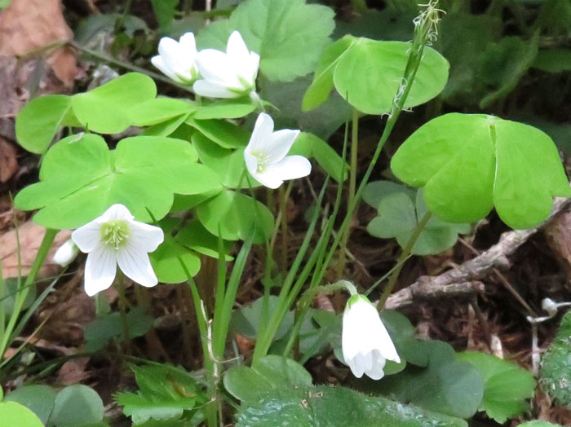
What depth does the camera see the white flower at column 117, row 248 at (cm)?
Approximately 20 centimeters

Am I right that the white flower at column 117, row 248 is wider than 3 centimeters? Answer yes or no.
No

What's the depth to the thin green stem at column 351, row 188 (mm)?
Approximately 237 millimeters

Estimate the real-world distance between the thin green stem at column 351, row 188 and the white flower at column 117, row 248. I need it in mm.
Approximately 68 millimeters

